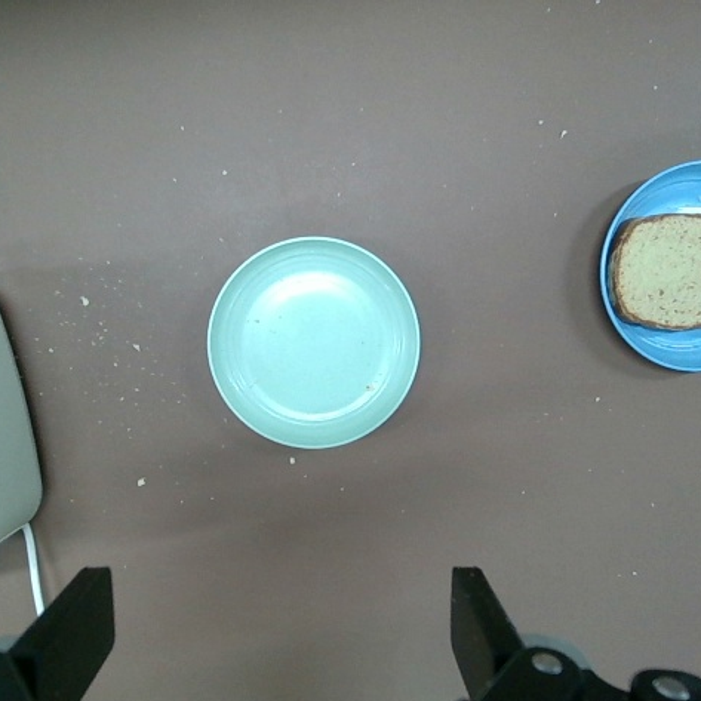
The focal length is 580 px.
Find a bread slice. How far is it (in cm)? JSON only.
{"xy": [679, 267], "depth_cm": 54.1}
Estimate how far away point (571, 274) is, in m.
0.562
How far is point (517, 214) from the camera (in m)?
0.554
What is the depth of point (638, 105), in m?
0.547
